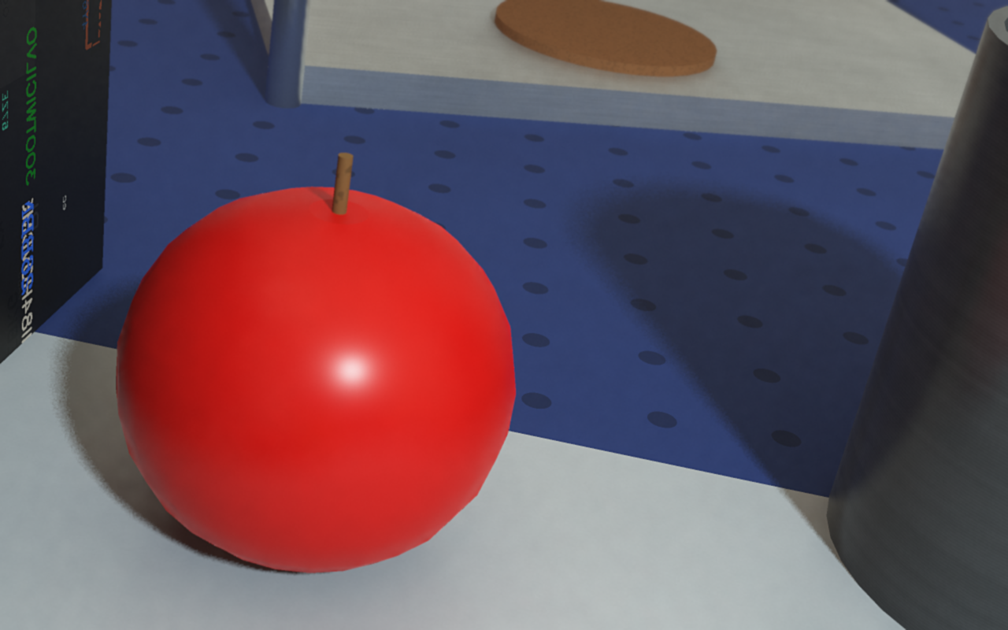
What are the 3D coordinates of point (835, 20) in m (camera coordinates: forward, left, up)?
(0.649, -0.157, 0.139)

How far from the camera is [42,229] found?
29.7 centimetres

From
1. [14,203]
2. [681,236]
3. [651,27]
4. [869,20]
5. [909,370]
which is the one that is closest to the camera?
[909,370]

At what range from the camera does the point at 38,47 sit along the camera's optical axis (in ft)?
0.905

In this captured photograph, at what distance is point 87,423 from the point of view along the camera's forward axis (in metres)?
0.278

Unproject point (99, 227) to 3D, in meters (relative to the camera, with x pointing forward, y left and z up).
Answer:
(0.329, 0.097, 0.021)

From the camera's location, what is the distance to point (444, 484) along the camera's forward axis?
0.227m

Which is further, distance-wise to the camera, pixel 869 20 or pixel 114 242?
pixel 869 20

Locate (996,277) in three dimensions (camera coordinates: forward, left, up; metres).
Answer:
(0.236, -0.085, 0.006)

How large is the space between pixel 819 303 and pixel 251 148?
7.00 inches

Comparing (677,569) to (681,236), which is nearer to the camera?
(677,569)

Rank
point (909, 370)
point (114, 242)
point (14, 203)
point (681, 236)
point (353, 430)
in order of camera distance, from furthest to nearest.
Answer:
1. point (681, 236)
2. point (114, 242)
3. point (14, 203)
4. point (909, 370)
5. point (353, 430)

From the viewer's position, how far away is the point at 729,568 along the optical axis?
0.271 m

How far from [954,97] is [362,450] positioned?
1.376ft

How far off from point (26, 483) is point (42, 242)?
63 millimetres

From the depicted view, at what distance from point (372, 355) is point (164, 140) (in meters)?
0.228

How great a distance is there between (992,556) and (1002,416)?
2.7cm

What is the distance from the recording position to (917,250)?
263 mm

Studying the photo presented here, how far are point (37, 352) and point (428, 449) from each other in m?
0.120

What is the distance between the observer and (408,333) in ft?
0.715

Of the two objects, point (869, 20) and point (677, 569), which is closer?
point (677, 569)

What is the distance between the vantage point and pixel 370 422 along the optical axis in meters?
0.214

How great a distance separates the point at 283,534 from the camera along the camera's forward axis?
0.221m
